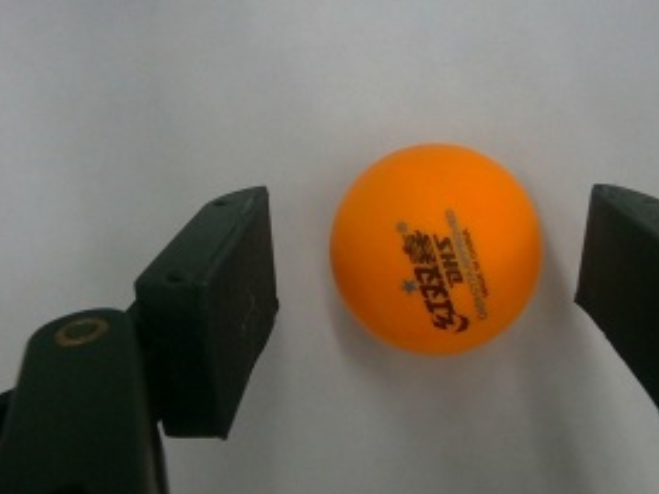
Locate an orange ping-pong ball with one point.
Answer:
(437,245)

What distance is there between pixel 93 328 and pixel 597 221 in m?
0.080

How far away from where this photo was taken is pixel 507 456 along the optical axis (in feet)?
0.365

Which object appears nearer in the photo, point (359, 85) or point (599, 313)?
point (599, 313)

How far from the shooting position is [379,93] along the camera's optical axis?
0.415 ft

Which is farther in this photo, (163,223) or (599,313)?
(163,223)

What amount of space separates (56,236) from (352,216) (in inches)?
3.12

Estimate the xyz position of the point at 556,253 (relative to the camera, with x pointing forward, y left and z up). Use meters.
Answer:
(0.116, -0.052, -0.001)

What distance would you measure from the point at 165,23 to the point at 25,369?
0.100 m

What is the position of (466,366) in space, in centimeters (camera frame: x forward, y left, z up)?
(11.5, -3.1, -2.7)

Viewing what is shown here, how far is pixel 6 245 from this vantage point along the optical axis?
134 mm

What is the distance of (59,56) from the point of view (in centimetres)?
13.9

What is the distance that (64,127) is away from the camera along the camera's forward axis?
136 millimetres

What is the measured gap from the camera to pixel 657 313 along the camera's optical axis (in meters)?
0.073

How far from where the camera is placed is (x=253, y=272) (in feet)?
0.291

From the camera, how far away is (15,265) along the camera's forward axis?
133mm

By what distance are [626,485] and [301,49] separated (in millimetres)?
125

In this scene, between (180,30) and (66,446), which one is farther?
(180,30)
